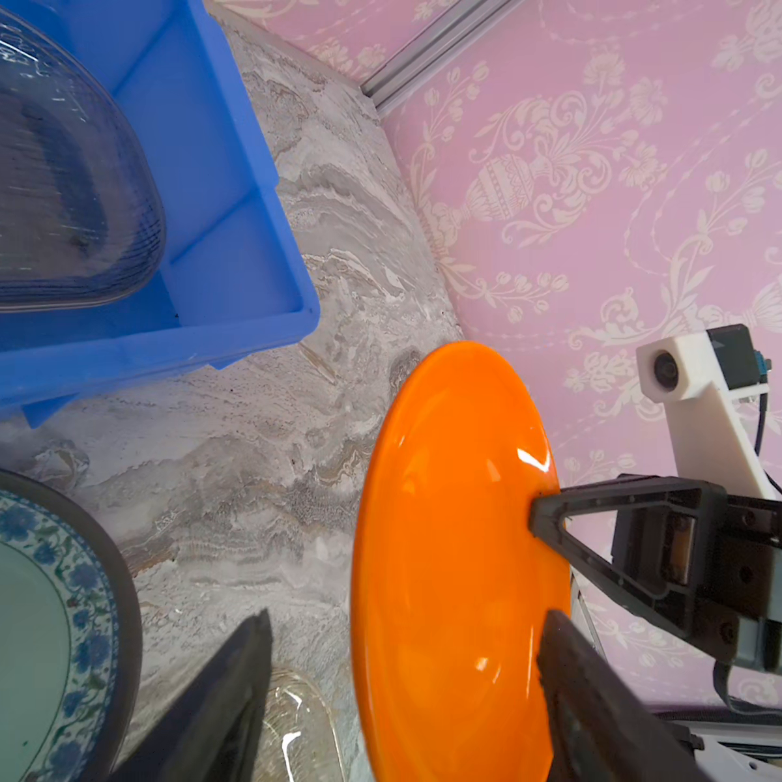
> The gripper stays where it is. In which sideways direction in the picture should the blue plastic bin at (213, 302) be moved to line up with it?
right
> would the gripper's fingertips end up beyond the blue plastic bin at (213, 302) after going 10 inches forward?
yes
